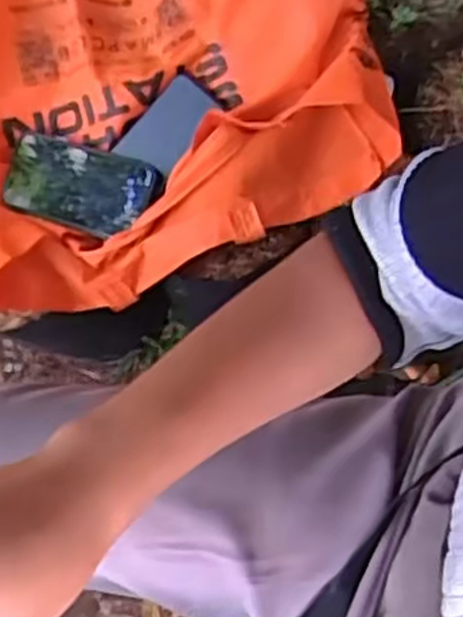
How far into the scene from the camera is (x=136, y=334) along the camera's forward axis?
0.90 metres

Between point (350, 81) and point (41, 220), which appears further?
point (41, 220)

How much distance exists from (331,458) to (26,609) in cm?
26.1

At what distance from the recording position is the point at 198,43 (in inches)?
31.08

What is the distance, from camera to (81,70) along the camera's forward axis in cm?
81.1

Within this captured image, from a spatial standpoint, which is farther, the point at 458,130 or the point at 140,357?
the point at 140,357

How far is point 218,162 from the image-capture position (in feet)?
2.41

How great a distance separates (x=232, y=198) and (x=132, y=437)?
405mm

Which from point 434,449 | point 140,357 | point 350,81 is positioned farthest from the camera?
point 140,357

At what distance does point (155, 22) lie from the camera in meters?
0.79

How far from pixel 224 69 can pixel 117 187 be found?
0.468 ft

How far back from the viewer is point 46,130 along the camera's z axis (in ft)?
2.68

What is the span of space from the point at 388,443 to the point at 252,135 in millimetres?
318

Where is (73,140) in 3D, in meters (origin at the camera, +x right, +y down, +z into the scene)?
(-0.146, -0.155, 0.811)

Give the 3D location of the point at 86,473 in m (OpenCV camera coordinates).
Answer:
(-0.055, 0.063, 0.330)

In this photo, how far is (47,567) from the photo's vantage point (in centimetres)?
30.9

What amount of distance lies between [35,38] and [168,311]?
29.0cm

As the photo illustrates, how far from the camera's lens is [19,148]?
82.2 centimetres

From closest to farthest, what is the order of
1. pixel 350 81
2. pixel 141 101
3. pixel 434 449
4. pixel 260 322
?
pixel 260 322 < pixel 434 449 < pixel 350 81 < pixel 141 101

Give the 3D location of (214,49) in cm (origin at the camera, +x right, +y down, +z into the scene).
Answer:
(-1.5, -23.1, 77.8)

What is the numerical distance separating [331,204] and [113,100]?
223 millimetres

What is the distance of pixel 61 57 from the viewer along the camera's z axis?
81.9cm

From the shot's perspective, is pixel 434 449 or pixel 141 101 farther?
pixel 141 101
